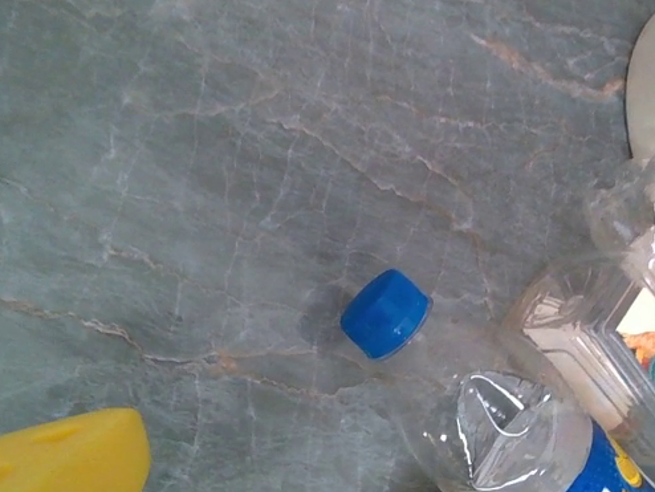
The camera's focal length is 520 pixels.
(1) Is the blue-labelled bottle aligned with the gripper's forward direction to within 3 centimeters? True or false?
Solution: false
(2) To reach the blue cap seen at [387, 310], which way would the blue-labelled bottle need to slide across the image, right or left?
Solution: left
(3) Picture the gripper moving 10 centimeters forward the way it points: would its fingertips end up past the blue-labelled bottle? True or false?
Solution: true
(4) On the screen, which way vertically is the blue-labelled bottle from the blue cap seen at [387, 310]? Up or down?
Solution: down
